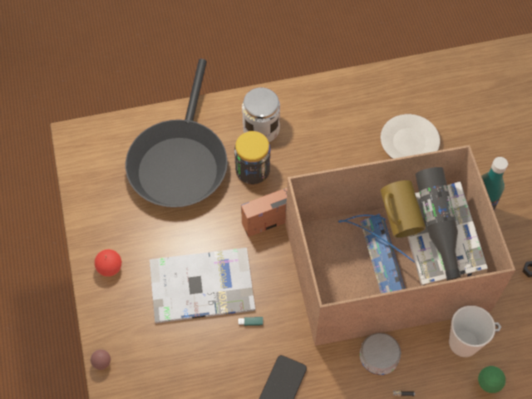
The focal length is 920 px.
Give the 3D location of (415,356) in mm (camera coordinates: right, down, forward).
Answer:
(321, 337, 1978)

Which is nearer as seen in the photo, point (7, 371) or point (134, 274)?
point (134, 274)

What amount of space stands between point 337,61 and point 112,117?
144.7 cm

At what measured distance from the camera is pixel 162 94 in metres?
3.44

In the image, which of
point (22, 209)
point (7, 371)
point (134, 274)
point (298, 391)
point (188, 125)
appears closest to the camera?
point (298, 391)

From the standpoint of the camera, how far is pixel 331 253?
2092mm

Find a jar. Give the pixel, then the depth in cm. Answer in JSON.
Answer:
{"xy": [261, 112], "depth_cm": 213.6}

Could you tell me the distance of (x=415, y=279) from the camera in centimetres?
206.1

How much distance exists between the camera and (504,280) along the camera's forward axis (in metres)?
1.88

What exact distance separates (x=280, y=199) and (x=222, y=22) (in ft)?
5.64

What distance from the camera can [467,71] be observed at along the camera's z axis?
2342 mm

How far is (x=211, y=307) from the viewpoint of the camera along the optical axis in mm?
2019

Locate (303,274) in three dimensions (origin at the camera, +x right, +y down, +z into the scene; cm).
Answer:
(8.1, 16.0, 195.8)

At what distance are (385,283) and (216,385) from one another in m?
0.43

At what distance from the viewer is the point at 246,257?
2079 mm

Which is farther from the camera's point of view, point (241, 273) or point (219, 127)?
point (219, 127)

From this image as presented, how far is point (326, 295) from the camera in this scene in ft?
6.70

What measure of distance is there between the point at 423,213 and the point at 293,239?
28.8 cm
